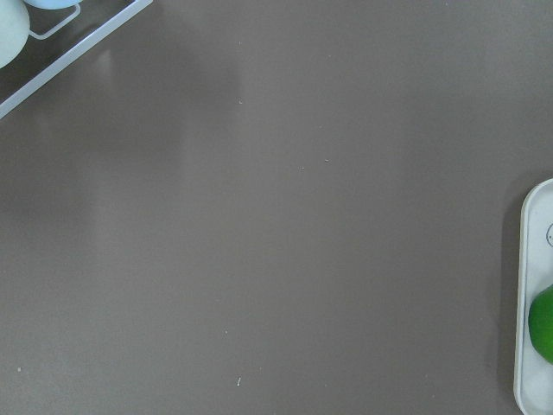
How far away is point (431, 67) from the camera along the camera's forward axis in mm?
356

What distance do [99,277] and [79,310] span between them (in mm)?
33

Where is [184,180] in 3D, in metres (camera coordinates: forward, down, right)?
(0.347, -0.026, -0.080)

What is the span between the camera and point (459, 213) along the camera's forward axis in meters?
0.36

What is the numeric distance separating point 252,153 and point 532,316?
10.93 inches

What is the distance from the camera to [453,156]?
0.36 metres

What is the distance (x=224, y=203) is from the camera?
1.143ft

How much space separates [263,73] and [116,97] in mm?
128

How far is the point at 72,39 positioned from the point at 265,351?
31.4cm

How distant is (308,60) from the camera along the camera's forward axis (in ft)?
1.15

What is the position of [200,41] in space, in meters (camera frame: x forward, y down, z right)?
(0.348, -0.145, -0.066)

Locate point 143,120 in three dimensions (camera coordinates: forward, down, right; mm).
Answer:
(346, -77, -114)

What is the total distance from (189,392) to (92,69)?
0.950 feet

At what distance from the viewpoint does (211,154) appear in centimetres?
34.8

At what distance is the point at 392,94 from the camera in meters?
0.35

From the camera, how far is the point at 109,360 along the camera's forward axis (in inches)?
13.54

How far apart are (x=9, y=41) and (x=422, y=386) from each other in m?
0.41

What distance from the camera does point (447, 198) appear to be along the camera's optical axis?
1.170 ft
